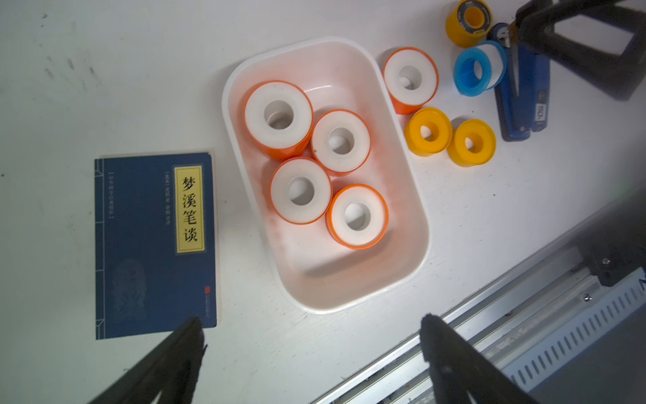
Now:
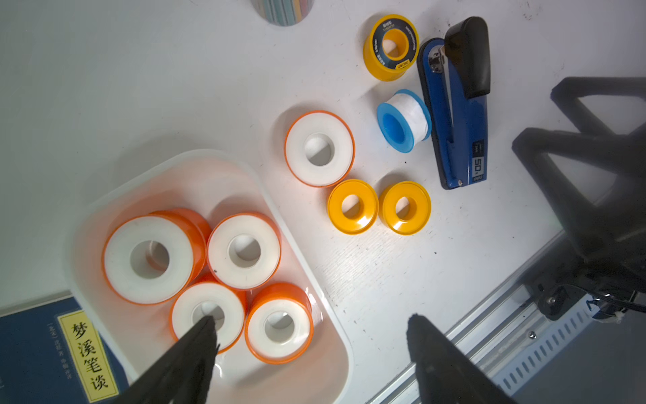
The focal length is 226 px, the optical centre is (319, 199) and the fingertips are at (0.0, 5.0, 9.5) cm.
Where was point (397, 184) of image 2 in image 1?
[469, 120]
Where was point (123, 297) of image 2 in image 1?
[252, 136]
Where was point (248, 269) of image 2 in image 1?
[342, 156]
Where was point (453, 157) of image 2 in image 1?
[515, 109]
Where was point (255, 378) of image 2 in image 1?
[323, 272]
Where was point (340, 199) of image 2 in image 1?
[418, 125]
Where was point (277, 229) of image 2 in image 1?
[370, 129]
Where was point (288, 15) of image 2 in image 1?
out of view
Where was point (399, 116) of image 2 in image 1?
[481, 56]
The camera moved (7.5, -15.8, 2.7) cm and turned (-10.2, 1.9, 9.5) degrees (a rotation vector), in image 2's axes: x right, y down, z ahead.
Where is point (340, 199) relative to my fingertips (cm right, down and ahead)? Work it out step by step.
In image 1: (418, 125)
Lens distortion: small
Without the rotation = (418, 125) rotated by (10.2, -1.9, -9.5) degrees = (399, 62)
Parallax in y = 62 - 199 = -137 px
Pixels from centre = 62 - 199 = -137 px
Depth = (focal length * move down - pixels from centre * move ahead) / parallax = (226 * (-15.8) - (-137) * 2.7) / (-137) = (-3570.8 - (-369.9)) / (-137) = -3200.9 / (-137) = 23.4 cm
Right of the camera = (x - centre x) * depth / focal length = (340 - 319) * 23.4 / 226 = 2.2 cm
Down from the camera = (y - centre y) * depth / focal length = (199 - 199) * 23.4 / 226 = 0.0 cm
From the fingertips = (right, down, depth) - fingertips = (2.2, 0.0, 23.4) - (0.0, 5.0, 9.5) = (2.2, -5.0, 13.9) cm
Between the fingers? no
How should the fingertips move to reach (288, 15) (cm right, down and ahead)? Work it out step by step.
In image 1: out of view, so can't triangulate
Depth ≈ 22.2 cm
Right of the camera ≈ -3.0 cm
Down from the camera ≈ -16.9 cm
From the fingertips = (right, down, depth) - fingertips = (-3.0, -16.9, 22.2) - (0.0, 5.0, 9.5) = (-3.0, -21.9, 12.7) cm
Between the fingers? no
